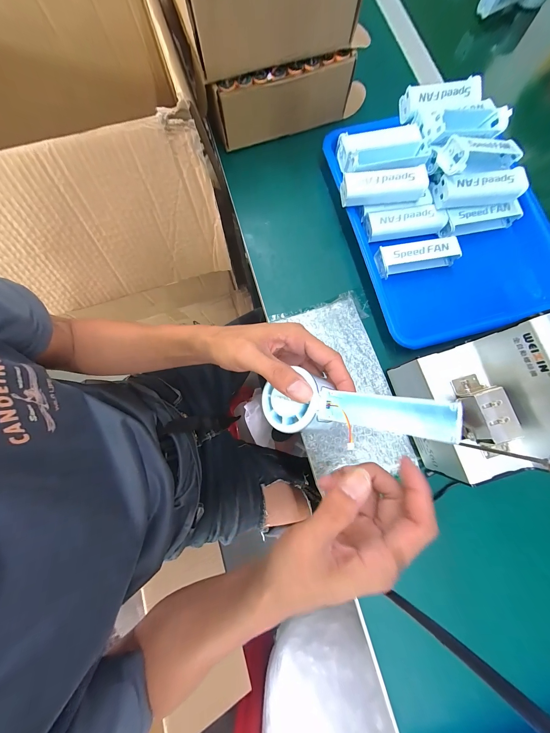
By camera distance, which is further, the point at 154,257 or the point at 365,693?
the point at 365,693

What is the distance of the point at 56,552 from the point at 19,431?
0.341 ft

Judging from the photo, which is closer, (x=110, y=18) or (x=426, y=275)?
(x=426, y=275)

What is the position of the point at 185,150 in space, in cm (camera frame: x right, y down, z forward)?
(-10.3, -24.7, 29.0)

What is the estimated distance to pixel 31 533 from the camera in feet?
0.631

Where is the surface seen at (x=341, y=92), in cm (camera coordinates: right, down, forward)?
(9.3, -38.6, 35.8)

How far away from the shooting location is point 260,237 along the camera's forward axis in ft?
1.190

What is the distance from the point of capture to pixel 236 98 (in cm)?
32.6

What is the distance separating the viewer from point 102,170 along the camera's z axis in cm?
28.7

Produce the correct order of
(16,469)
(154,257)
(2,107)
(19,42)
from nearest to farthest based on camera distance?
(16,469)
(154,257)
(19,42)
(2,107)

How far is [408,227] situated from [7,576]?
1.676 feet

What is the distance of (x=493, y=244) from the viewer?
0.371m

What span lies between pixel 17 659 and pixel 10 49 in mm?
789

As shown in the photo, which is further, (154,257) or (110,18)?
(110,18)

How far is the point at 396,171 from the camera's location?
0.314 metres

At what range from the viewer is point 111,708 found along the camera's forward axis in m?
0.215

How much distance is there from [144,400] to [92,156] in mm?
336

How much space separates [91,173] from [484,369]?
1.518 ft

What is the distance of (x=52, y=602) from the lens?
19.0 centimetres

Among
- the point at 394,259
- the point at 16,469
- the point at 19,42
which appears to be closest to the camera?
the point at 16,469

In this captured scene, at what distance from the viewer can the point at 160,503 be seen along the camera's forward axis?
36.9cm

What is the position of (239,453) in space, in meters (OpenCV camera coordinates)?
(-0.074, 0.185, 0.536)

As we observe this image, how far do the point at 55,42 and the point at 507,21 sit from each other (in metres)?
0.803
